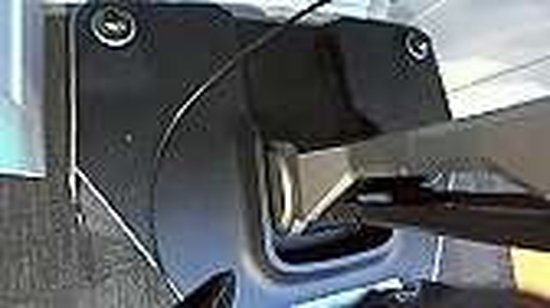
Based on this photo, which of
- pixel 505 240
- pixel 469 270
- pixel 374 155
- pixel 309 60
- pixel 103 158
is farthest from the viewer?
pixel 469 270

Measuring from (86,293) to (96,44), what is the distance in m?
0.494

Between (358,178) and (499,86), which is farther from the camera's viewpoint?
(499,86)

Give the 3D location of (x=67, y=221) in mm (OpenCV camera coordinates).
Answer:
(-412, 120, 590)

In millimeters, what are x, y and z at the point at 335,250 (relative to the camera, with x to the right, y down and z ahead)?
(96, 132, 438)

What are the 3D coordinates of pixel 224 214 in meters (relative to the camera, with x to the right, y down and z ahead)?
(-0.062, 0.069, 0.387)

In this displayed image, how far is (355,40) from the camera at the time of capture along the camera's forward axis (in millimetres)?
536

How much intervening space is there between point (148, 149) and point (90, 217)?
0.128 m

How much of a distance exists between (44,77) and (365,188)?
2.167 ft

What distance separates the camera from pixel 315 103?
50.9cm

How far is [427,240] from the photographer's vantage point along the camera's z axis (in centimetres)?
48.8

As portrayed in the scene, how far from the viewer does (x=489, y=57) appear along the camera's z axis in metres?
0.577

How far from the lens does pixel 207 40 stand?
0.438 meters

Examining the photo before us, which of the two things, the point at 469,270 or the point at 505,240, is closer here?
the point at 505,240

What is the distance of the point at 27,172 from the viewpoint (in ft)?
1.549

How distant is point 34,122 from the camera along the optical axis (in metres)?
0.486

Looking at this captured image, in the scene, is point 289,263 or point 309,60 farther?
point 309,60

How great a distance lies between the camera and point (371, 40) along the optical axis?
1.802ft

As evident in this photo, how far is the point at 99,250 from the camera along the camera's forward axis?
60.6 cm

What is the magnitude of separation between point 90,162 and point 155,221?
0.105 m

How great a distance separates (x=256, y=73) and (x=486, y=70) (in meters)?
0.469

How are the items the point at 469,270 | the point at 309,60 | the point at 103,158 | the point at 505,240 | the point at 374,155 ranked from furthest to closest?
1. the point at 469,270
2. the point at 309,60
3. the point at 103,158
4. the point at 374,155
5. the point at 505,240

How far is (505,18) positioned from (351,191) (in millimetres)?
523
